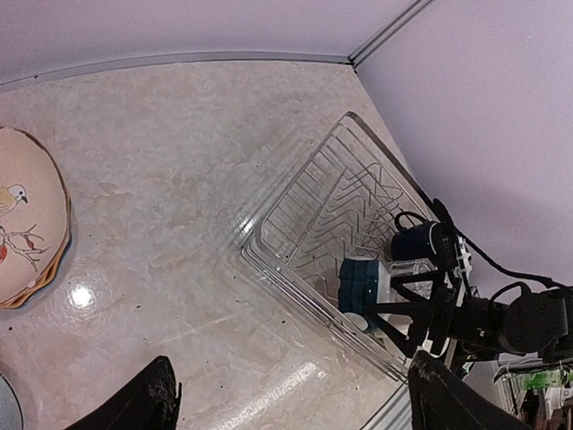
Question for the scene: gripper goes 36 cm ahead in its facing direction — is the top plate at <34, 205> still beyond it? No.
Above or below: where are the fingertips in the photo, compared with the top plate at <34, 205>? Below.
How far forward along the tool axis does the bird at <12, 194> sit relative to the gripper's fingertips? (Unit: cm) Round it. 18 cm.
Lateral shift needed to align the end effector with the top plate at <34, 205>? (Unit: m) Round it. 0.27 m left.
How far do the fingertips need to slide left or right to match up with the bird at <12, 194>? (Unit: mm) 298 mm left.
